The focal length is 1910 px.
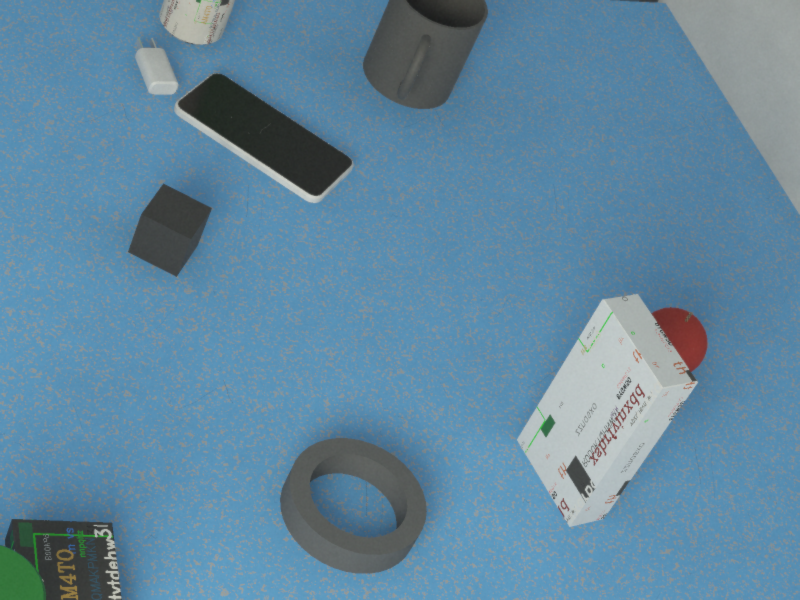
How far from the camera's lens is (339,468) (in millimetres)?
1440

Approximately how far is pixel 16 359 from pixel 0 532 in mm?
159

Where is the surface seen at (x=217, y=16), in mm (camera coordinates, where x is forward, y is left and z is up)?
(1713, 164, 255)

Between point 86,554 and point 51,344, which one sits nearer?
point 86,554

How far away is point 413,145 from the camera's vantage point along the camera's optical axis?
1.746 m

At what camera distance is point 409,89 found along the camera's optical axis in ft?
5.661

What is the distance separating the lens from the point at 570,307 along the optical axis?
1667mm

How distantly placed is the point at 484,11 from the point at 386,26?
0.301ft

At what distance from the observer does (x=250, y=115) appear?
168.3 centimetres

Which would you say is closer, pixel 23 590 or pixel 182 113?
pixel 23 590

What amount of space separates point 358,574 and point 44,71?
1.794ft

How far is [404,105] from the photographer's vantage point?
1.781m

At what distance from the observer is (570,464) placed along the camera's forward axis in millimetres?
1477

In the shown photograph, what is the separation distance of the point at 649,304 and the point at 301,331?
0.349 metres

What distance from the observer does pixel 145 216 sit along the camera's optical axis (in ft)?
4.917

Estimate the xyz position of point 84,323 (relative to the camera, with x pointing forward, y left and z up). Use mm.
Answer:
(1460, 242, -18)

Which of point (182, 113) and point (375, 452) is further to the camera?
point (182, 113)
